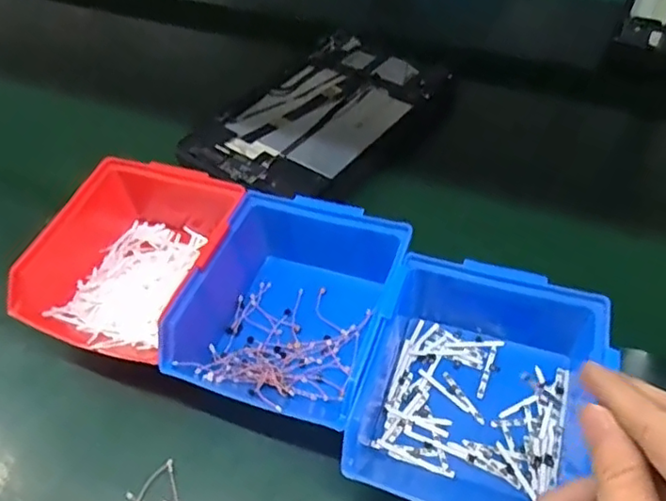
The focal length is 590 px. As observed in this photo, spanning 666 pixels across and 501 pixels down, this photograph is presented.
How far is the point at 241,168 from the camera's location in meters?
0.500

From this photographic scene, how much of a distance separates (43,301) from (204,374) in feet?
0.442

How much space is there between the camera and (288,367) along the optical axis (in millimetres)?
385

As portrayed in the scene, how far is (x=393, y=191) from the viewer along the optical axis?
1.732 feet

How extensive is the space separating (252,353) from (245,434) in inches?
2.21

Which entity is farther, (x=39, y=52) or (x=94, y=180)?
(x=39, y=52)

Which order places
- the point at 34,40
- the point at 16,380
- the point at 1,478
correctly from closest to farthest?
the point at 1,478 < the point at 16,380 < the point at 34,40

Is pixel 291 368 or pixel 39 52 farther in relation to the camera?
pixel 39 52

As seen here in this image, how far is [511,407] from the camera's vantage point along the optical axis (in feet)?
1.191

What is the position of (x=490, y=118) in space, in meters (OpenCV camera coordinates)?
(0.171, -0.143, 0.639)

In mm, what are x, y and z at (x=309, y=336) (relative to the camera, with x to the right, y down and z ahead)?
(-16, 59, 405)

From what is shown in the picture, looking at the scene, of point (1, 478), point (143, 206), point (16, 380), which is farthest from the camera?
point (143, 206)

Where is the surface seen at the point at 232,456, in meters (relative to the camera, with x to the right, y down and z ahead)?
(-0.060, 0.123, 0.353)

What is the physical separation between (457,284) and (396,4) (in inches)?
40.18

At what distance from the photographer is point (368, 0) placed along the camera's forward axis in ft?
4.121

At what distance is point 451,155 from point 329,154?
0.451ft

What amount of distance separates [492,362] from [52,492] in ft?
0.935

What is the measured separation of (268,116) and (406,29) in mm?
865

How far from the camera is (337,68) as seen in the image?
59.4 cm

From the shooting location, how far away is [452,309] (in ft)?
1.327

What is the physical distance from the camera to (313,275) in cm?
43.3

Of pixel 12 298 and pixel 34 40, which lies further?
pixel 34 40

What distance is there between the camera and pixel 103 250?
1.476 feet
